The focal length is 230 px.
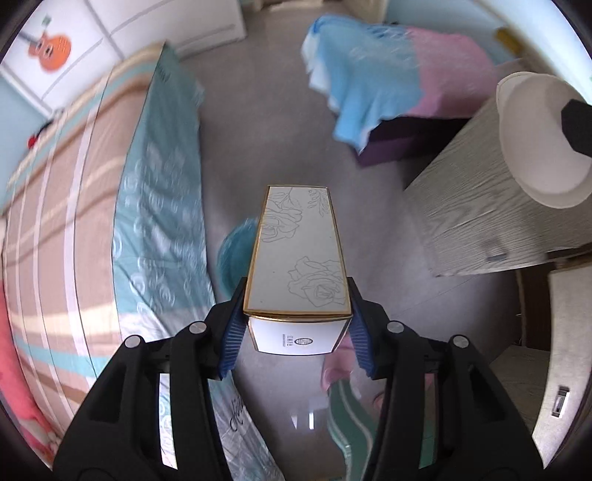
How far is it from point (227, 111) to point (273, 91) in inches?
9.32

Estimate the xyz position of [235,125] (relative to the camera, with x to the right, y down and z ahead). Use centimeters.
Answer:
(-26.8, -46.4, 89.6)

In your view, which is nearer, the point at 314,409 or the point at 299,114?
the point at 314,409

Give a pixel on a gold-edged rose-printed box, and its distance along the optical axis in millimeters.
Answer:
(298, 255), 112 millimeters

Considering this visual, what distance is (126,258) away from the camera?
34.6 centimetres

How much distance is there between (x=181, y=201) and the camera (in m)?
0.575

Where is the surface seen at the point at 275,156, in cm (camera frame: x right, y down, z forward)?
(-8.4, -29.3, 85.3)

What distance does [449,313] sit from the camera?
0.701 m

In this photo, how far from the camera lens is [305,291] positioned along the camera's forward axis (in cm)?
9.8

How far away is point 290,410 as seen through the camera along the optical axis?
65.1 centimetres

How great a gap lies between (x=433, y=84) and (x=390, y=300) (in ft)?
2.300

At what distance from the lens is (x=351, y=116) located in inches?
20.62

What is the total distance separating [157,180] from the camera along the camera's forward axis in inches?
18.58

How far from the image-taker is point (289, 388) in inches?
26.50

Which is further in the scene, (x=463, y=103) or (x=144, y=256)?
(x=463, y=103)

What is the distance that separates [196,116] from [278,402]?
115.0 centimetres

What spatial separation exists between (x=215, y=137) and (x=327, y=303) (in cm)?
98.1

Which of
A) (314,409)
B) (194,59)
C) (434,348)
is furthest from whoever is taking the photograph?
(194,59)
